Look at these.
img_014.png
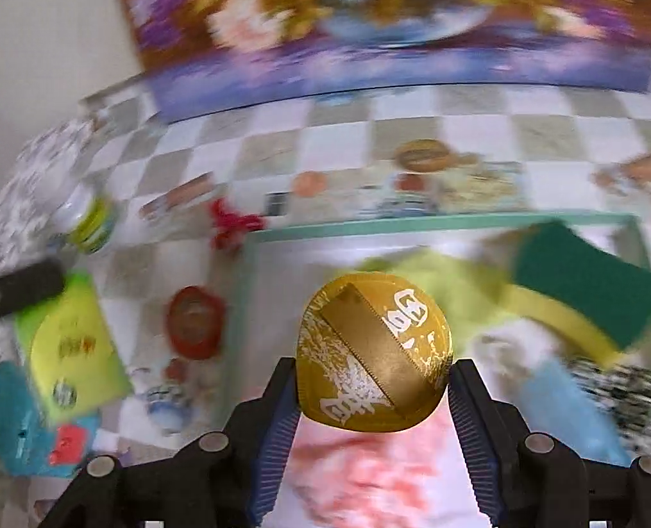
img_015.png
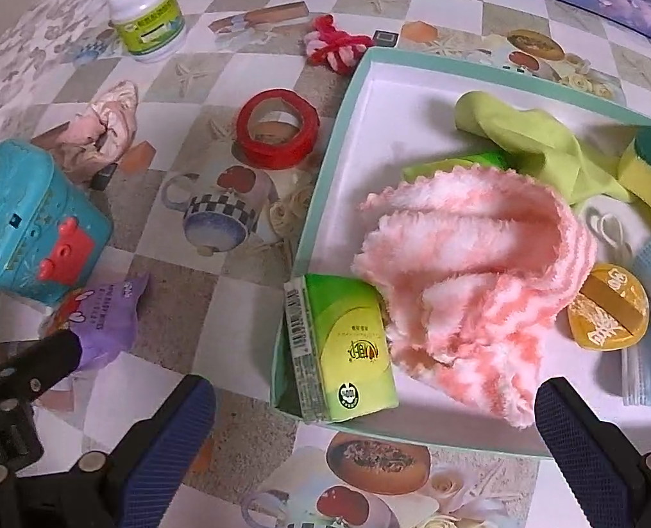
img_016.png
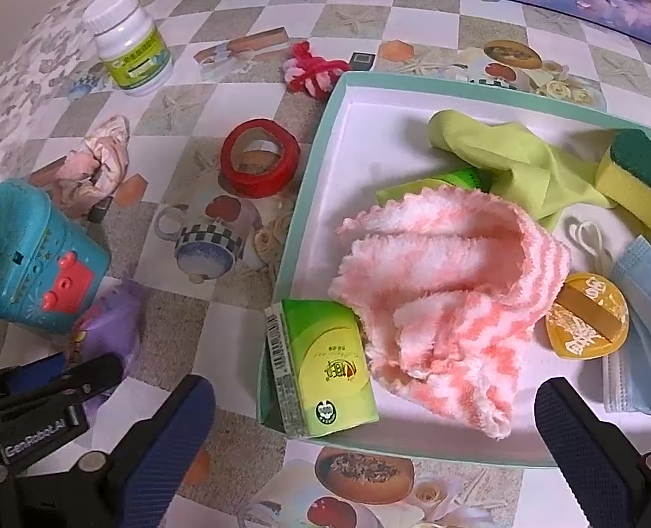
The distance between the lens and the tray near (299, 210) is 0.219 m.
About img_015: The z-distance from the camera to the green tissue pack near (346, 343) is 0.163 m.
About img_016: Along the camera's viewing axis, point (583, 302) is 0.179 m out.
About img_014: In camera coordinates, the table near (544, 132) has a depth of 0.303 m.
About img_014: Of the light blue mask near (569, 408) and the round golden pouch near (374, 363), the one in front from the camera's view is the round golden pouch.
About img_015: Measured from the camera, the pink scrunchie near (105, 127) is 0.263 m away.
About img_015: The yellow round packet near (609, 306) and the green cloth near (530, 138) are 0.100 m apart.
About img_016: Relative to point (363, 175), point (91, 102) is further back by 0.090 m.
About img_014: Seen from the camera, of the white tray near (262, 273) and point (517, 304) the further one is the white tray near (262, 273).
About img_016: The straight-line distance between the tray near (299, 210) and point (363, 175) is 0.057 m.
